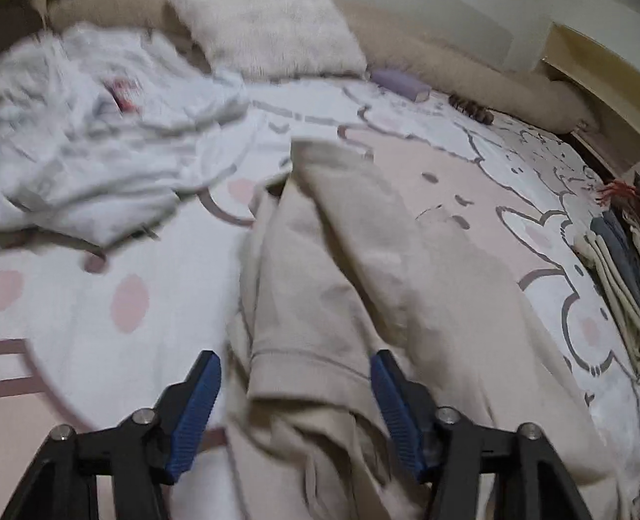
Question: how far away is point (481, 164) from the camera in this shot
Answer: 48.1 cm or so.

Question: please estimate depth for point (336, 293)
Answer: Looks like 13.8 cm.

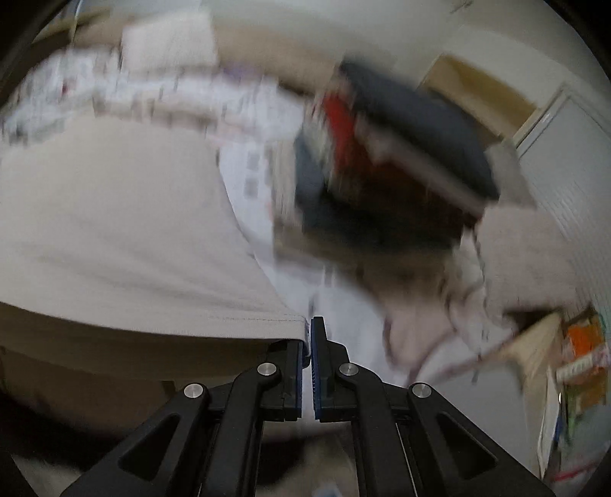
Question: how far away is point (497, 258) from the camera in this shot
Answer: 48.5 cm or so.

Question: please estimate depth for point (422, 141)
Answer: Looks like 19.6 cm.

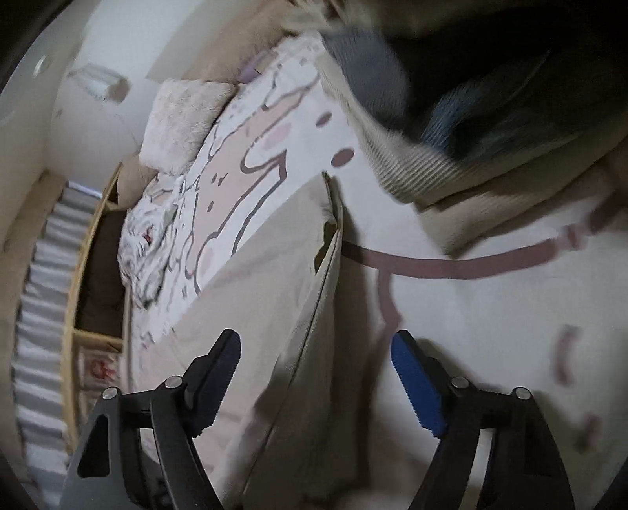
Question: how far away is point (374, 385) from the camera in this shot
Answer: 11.8 cm or so.

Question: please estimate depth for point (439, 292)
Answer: Looks like 11.1 cm.

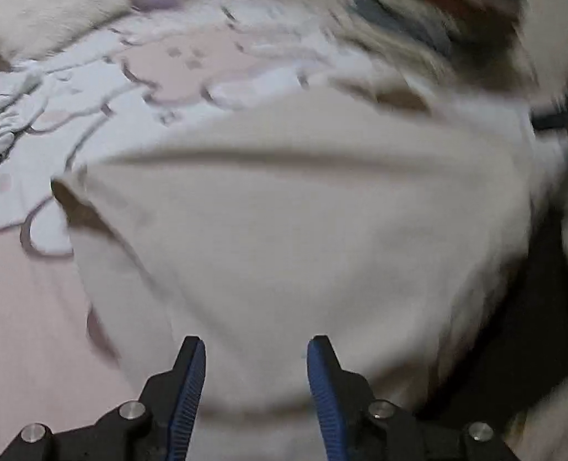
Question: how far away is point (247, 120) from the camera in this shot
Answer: 35.8 cm or so.

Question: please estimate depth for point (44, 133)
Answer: Looks like 37.8 cm.

